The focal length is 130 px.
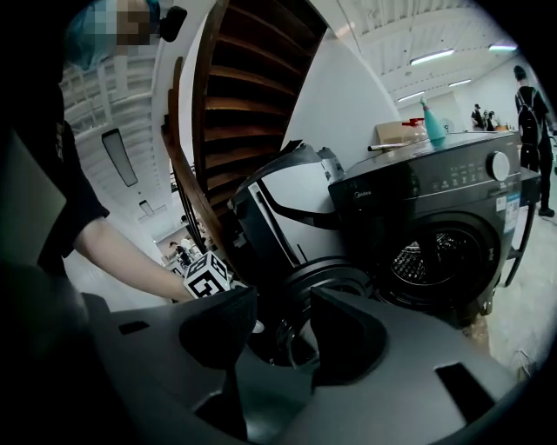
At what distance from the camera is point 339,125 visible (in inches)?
50.79

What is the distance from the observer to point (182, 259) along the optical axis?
397.2cm

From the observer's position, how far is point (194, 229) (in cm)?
236.6

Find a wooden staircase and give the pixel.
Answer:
(251, 88)

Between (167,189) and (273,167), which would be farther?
(167,189)

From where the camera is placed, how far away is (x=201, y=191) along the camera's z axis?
131.5cm

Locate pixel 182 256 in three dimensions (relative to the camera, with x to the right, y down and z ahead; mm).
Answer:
(-3566, 1211, 4014)

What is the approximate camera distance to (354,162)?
142.5 cm

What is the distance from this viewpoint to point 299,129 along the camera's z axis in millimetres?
1552

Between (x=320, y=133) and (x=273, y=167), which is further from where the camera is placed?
(x=320, y=133)

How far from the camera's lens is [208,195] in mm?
1432

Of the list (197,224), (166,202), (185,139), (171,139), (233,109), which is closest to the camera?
(233,109)

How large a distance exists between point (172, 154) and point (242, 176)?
89.4 cm

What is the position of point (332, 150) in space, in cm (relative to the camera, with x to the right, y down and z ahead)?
(66.2, -93.1, 149.0)

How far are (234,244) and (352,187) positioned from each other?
1.572 metres

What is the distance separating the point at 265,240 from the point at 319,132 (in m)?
1.527

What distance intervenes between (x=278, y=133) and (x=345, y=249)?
171.0 cm

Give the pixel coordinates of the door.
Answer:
[313, 278]

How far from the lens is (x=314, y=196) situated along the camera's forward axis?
0.647 metres
